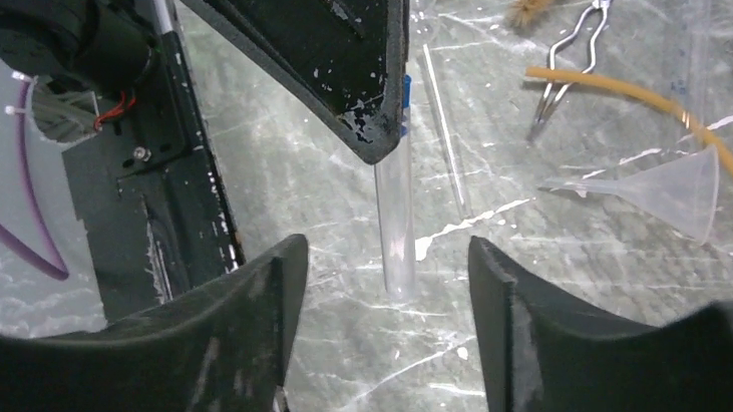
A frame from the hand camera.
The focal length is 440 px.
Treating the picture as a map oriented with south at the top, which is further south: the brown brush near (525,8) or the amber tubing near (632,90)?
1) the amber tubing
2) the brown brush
2
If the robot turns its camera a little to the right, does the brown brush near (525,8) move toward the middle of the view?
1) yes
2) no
1
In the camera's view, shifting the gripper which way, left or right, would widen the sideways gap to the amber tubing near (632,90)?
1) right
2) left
2
